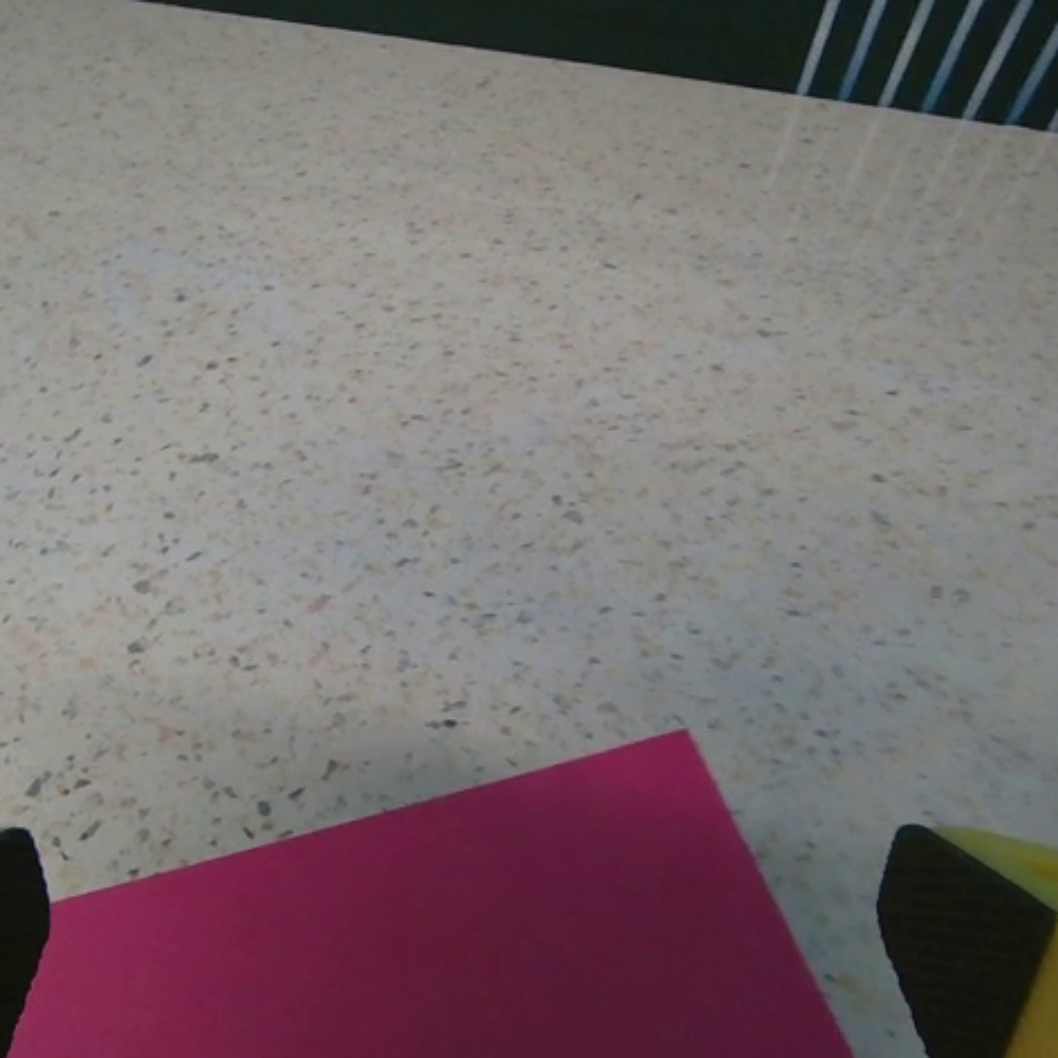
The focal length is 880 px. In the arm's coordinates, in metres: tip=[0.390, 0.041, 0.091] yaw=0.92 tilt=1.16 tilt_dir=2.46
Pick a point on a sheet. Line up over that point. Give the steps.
Sheet: pixel (467, 931)
Going straight down, the gripper lands at: (434, 1038)
Gap right in the picture ≈ 0.006 m
Gap up in the picture ≈ 0.018 m
Picture right, in the arm's axes = (cos(yaw), sin(yaw)) = (cos(0.92), sin(0.92)) = (0.606, 0.796)
Picture up, in the arm's axes = (-sin(yaw), cos(yaw)) = (-0.796, 0.606)
Move = gap right × picture right + gap up × picture up = 0.006 × (0.606, 0.796) + 0.018 × (-0.796, 0.606) = (-0.011, 0.016) m
Target = tip + move = (0.390, 0.041) + (-0.011, 0.016) = (0.379, 0.057) m
Distance to move = √((-0.011)² + 0.016²) = 0.019 m
Lined up to begin with (within 0.02 m)? 0.019 < 0.02, so yes
